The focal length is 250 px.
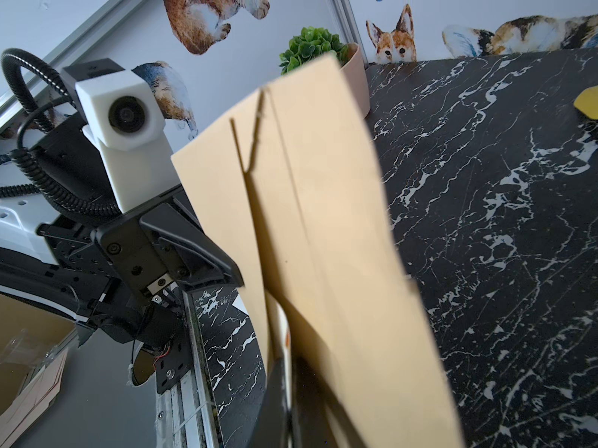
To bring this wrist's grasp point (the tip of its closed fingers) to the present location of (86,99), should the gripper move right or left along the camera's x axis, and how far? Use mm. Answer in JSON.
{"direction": "left", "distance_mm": 101}

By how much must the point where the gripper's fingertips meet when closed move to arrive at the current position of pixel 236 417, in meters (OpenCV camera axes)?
(-0.075, 0.172, 0.210)

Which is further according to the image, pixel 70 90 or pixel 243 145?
pixel 70 90

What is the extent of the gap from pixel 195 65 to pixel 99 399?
68.0 cm

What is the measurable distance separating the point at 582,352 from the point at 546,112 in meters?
0.29

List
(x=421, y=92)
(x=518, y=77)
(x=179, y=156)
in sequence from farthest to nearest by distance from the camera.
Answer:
(x=421, y=92), (x=518, y=77), (x=179, y=156)

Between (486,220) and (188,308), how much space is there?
48.9cm

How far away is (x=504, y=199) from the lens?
0.30 m

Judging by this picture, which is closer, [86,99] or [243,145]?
[243,145]

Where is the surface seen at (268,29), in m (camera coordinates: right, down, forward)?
(-0.077, -0.457, 0.635)

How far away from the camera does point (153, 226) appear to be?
15.3 centimetres

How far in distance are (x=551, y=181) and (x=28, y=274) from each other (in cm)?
62.0

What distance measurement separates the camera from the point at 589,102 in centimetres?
29.9

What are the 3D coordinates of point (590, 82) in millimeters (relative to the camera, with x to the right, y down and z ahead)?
(375, -170, 335)

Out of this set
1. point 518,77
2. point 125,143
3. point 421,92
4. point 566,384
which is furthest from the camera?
point 421,92

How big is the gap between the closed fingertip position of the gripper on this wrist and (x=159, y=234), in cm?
11.7

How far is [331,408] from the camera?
0.252ft

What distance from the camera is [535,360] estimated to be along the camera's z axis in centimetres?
20.9

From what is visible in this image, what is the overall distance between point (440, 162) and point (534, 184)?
113mm

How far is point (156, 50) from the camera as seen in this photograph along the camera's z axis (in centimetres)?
54.4

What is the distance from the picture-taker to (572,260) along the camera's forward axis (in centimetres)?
23.6

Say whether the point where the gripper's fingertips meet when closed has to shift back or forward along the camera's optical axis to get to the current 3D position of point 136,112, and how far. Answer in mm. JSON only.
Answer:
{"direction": "forward", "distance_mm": 44}

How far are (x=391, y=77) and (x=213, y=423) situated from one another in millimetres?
718

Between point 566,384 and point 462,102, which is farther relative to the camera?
point 462,102

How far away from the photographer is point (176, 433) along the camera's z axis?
334 millimetres

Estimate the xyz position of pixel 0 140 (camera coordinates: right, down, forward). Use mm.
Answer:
(-577, -151, 469)

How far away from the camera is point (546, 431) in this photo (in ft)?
0.61
